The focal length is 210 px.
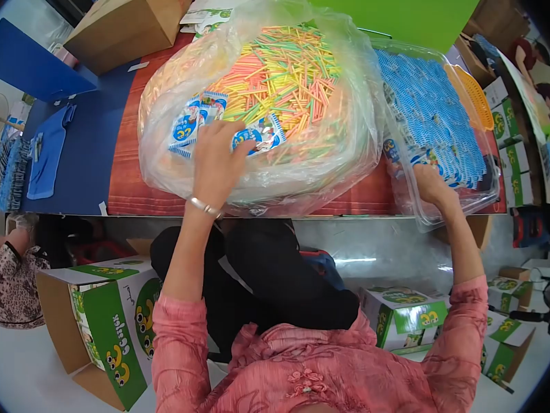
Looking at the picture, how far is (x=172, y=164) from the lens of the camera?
14.32 inches

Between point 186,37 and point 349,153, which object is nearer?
point 349,153

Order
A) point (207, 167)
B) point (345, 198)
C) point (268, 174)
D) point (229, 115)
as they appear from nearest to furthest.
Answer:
point (207, 167) < point (268, 174) < point (229, 115) < point (345, 198)

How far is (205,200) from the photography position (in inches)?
10.30

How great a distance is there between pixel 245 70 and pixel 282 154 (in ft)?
0.625

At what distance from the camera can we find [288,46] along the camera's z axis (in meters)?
0.388

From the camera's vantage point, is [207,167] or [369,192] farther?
[369,192]

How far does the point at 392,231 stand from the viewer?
98.9 cm

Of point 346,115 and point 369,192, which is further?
point 369,192

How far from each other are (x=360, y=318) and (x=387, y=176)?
0.338 m

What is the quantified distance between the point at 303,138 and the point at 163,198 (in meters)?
0.350

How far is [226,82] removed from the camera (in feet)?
1.181

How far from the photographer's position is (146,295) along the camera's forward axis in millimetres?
417

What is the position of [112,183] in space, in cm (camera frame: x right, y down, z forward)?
(-45.5, -6.6, 46.7)

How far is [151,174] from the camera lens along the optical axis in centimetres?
32.0

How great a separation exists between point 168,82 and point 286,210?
1.279ft

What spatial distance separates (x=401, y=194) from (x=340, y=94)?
272 millimetres

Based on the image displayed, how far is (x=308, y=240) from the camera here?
1.031 m

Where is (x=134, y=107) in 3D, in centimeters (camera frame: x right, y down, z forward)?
(-41.7, -30.2, 48.8)

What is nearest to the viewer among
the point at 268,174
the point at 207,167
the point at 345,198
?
the point at 207,167

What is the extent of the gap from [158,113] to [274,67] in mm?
244

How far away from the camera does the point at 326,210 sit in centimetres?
45.3

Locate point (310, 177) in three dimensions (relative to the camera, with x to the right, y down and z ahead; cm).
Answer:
(5.7, -4.6, 33.5)
